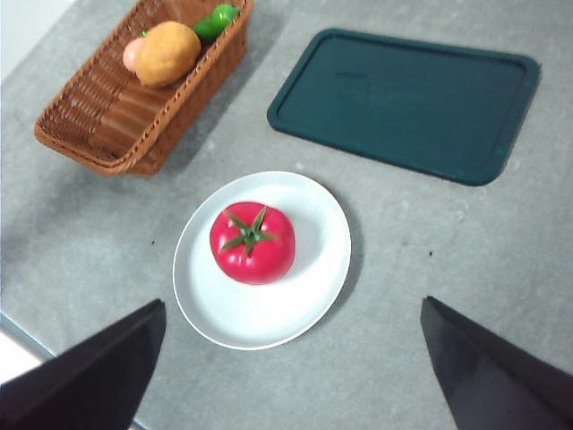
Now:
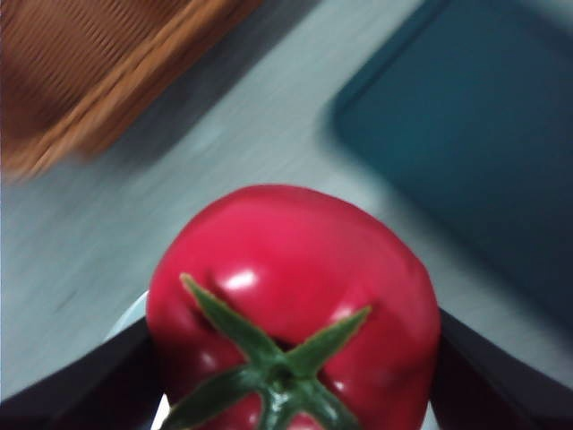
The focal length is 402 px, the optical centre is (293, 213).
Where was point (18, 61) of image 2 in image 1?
[105, 143]
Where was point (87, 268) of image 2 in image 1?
[158, 226]
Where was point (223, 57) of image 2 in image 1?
[211, 110]
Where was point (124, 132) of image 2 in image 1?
[167, 158]
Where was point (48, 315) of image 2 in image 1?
[141, 254]
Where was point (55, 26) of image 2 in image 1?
[123, 121]
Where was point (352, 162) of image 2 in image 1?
[285, 135]
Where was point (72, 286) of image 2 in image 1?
[152, 237]
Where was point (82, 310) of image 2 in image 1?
[159, 246]
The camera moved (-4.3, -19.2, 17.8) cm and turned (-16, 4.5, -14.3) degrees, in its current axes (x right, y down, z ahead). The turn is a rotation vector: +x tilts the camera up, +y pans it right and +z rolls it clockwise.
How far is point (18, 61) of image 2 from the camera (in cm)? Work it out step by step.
In image 1: (105, 143)
Lens distortion: small
With the camera's turn undone = (105, 143) rotated by (16, -4.5, 14.3) degrees = (83, -45)
Shift in y = -45 − 61 = -106 px
Pixels from centre = -45 − 213 = -258 px
Depth = (focal length × move down − pixels from centre × move ahead) ÷ shift = (402 × (-19.2) − (-258) × 17.8) ÷ (-106) = (-7718.4 − (-4592.4)) ÷ (-106) = -3126 ÷ (-106) = 29.5 cm
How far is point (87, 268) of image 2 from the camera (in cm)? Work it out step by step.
In image 1: (158, 226)
Lens distortion: small
With the camera's turn undone = (158, 226) rotated by (16, -4.5, 14.3) degrees = (131, 70)
Shift in y = 70 − 268 = -198 px
Pixels from centre = 70 − 213 = -143 px
Depth = (focal length × move down − pixels from centre × move ahead) ÷ shift = (402 × (-19.2) − (-143) × 17.8) ÷ (-198) = (-7718.4 − (-2545.4)) ÷ (-198) = -5173 ÷ (-198) = 26.1 cm
